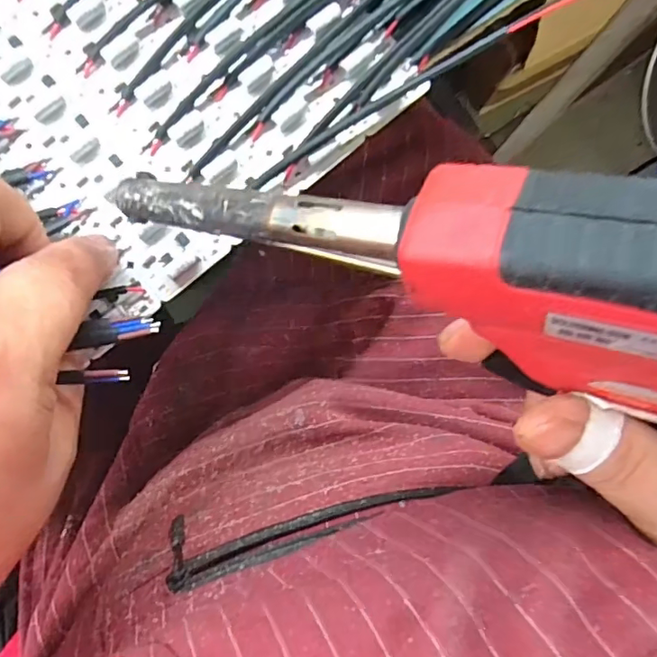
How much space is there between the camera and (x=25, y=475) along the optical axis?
0.439ft

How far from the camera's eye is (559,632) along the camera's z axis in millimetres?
121

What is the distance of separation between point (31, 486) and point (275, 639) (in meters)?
0.081

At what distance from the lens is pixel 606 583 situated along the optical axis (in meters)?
0.132

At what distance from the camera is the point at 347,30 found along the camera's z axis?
22.7 cm

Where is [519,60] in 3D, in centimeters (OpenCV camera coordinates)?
(30.0, -41.0, 89.1)

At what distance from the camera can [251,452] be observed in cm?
26.1

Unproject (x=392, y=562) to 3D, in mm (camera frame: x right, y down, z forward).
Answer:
(21, 77, 164)

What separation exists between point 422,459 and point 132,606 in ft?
0.459

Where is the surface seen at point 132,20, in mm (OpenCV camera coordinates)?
(-77, -118, 221)

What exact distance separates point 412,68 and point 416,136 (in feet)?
0.380

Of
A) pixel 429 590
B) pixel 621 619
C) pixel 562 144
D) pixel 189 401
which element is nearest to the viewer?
pixel 621 619

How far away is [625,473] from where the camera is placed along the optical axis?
14.0cm

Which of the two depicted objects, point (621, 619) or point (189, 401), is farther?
point (189, 401)

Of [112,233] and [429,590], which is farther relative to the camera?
[112,233]

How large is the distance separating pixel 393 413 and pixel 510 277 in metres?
0.170

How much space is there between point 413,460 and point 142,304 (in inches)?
5.33

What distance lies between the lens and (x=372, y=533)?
0.188 metres

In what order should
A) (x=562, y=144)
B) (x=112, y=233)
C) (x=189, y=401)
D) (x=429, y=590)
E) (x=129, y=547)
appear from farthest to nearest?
(x=562, y=144) → (x=189, y=401) → (x=129, y=547) → (x=112, y=233) → (x=429, y=590)

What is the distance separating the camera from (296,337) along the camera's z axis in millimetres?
316

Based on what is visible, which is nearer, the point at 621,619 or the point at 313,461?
the point at 621,619

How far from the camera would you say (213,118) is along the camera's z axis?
22.0cm

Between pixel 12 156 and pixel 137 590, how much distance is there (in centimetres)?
18.1
